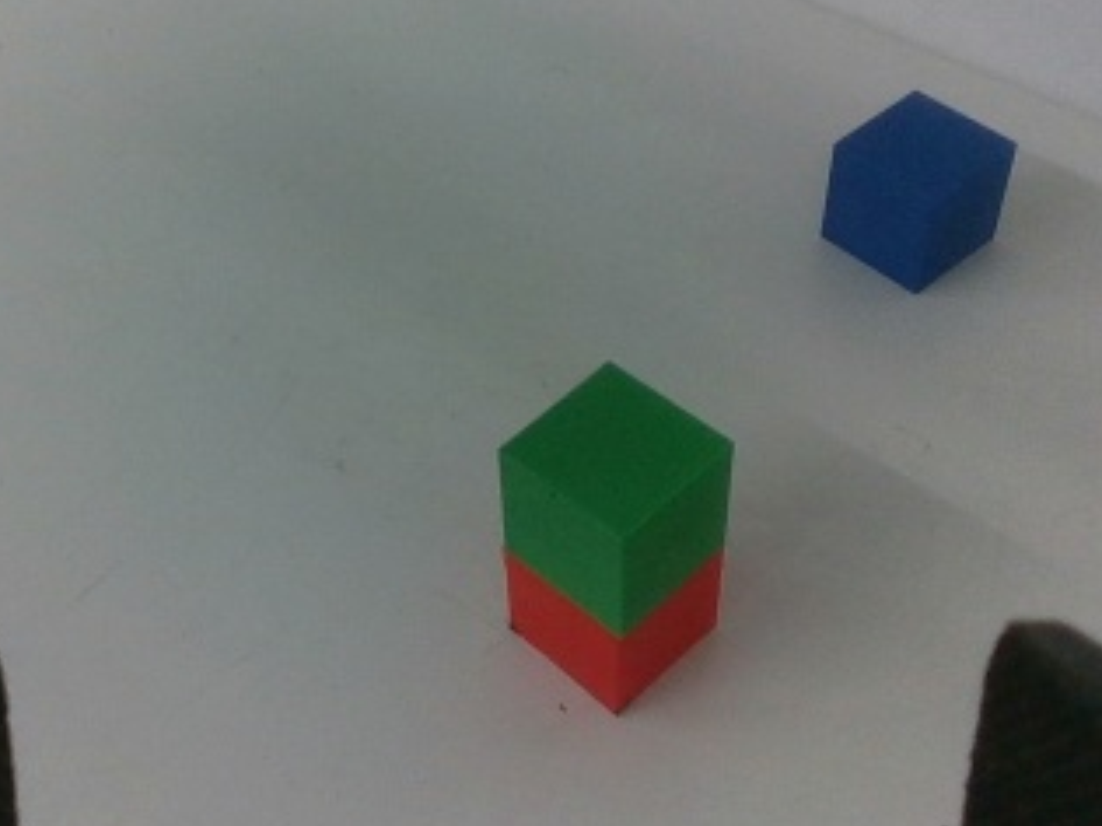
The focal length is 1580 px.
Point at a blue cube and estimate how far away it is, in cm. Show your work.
Location: (918, 166)
Opposite edges: (871, 269), (956, 112)
Span in pixels = √((956 - 871)² + (269 - 112)²) = 179 px
Actual span ≈ 7.0 cm
Distance = focal length × actual span / span in pixels = 1580 × 7.0 / 179 = 61.8 cm
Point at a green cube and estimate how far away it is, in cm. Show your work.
Location: (617, 463)
Opposite edges: (537, 571), (691, 418)
Span in pixels = √((691 - 537)² + (571 - 418)²) = 217 px
Actual span ≈ 6.8 cm
Distance = focal length × actual span / span in pixels = 1580 × 6.8 / 217 = 49.5 cm
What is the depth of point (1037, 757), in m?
0.107
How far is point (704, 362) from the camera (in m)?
0.620
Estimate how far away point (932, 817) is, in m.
0.480
